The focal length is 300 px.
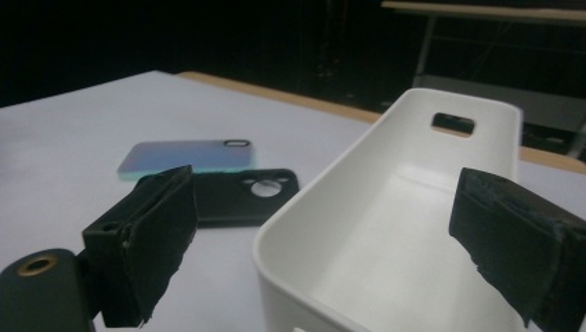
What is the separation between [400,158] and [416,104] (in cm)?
6.1

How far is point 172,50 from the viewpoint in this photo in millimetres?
1395

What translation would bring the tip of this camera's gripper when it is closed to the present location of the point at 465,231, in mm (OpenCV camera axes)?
(41, 12, -27)

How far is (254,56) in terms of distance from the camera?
1.670 metres

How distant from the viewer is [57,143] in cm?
38.9

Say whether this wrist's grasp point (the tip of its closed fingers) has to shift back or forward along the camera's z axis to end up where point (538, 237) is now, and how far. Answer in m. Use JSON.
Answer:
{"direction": "back", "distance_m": 0.050}

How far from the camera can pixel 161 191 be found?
3.03 inches

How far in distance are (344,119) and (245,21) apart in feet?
4.389

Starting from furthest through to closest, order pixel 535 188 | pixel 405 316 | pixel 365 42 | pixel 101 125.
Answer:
pixel 365 42
pixel 101 125
pixel 535 188
pixel 405 316

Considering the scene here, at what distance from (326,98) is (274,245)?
196.0 centimetres

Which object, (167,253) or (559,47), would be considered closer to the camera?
(167,253)

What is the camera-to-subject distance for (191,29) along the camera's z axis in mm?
1454

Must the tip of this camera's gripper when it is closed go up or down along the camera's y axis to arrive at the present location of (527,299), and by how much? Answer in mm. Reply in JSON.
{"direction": "down", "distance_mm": 23}

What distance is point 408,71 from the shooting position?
1.733 metres

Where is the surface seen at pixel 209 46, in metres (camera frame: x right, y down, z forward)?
(-0.435, -0.624, 1.571)

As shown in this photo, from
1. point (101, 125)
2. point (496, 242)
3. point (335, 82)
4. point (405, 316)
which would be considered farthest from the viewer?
point (335, 82)

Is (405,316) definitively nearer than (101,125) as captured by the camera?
Yes

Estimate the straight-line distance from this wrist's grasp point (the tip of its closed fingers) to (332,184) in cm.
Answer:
7.5

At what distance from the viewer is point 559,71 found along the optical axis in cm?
142.9

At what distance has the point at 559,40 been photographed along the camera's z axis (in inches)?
54.37

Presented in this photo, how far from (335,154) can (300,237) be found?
0.742ft

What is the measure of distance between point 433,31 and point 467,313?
1603mm

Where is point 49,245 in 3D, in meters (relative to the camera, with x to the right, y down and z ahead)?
(-0.198, 0.065, 0.243)

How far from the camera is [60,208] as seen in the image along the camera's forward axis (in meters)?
0.281

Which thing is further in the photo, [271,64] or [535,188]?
[271,64]

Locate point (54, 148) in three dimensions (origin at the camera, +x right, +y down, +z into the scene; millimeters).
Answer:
(-299, -21, 375)

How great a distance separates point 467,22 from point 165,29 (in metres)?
1.460
